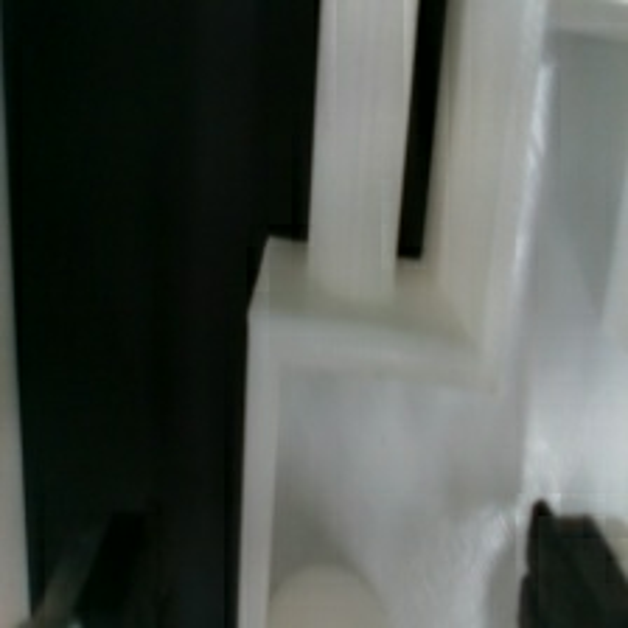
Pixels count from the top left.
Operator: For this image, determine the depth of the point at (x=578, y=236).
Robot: 8.6 centimeters
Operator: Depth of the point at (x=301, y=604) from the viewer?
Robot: 8.8 centimeters
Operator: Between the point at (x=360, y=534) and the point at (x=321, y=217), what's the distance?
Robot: 4.3 centimeters
